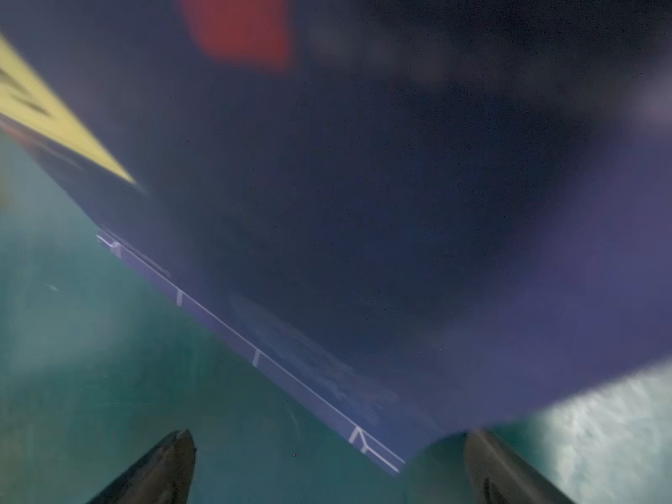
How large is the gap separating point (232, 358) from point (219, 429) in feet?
0.117

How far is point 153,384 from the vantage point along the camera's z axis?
0.498 ft

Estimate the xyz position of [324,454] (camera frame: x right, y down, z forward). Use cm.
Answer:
(-0.5, 8.0, 11.6)

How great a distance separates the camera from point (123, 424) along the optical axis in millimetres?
163

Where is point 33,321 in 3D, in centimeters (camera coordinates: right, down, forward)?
(-21.3, 4.6, 19.4)

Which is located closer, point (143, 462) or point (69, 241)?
point (143, 462)

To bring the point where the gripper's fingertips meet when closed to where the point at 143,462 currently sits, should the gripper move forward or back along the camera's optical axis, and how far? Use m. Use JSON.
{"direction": "back", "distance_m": 0.020}

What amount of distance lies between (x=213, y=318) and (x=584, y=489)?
150 millimetres

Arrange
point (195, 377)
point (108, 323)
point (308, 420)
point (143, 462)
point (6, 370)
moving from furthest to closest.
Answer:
point (6, 370) > point (108, 323) > point (195, 377) > point (308, 420) > point (143, 462)

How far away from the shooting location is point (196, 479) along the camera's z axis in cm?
14.2

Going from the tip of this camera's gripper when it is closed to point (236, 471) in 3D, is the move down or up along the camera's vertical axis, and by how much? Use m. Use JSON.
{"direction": "down", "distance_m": 0.046}

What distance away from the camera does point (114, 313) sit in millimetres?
162

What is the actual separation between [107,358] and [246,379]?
103 millimetres

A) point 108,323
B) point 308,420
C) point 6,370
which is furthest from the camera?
point 6,370

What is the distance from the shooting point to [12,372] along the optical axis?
207mm

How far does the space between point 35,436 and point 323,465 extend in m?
0.236

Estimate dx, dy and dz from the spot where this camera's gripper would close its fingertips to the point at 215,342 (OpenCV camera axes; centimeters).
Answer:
(-5.7, -1.2, 4.1)

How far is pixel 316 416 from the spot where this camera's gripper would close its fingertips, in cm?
2.6

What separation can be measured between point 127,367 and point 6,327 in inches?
5.40

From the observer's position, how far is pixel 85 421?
0.177 metres

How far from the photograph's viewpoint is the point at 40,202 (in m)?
0.186

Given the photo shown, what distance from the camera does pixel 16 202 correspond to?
0.196 meters

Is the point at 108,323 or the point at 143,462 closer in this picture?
the point at 143,462

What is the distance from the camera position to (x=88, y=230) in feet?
0.551

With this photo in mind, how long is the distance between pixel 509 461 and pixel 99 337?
8.33 inches

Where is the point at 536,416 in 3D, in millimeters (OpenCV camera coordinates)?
(65, 50, 91)

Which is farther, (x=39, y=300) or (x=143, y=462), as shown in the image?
(x=39, y=300)
